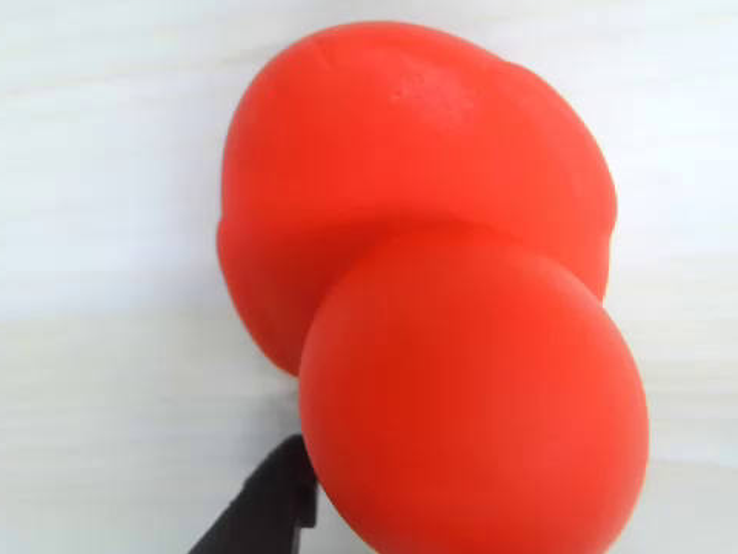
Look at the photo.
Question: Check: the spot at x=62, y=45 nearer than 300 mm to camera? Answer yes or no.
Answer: yes

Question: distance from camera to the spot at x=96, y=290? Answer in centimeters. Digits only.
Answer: 11.9

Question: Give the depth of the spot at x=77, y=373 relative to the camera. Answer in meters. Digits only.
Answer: 0.119

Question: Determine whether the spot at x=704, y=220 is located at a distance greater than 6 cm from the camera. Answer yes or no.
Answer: yes

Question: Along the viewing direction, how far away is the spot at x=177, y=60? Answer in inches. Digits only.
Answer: 4.7

